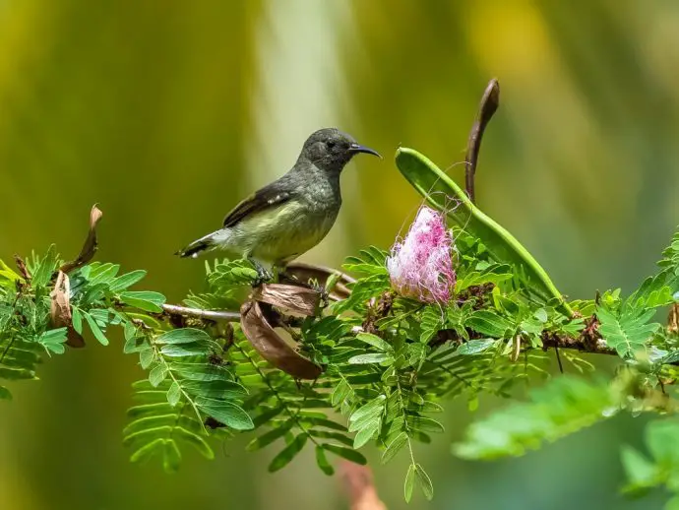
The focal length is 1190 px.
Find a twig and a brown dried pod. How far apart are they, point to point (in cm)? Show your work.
Twig: pixel (288, 320), depth ~ 52.6 cm
Brown dried pod: pixel (274, 344), depth ~ 49.5 cm
Offset across the image ~ 0.9 cm
Depth offset = 52.6 - 49.5 = 3.1 cm
Total distance = sqrt(offset across the image**2 + depth offset**2) = sqrt(0.9**2 + 3.1**2) = 3.2 cm
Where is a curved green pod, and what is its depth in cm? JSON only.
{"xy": [474, 221], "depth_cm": 53.1}
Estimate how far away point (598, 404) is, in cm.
33.9
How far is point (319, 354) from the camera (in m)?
0.521
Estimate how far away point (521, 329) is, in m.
0.490
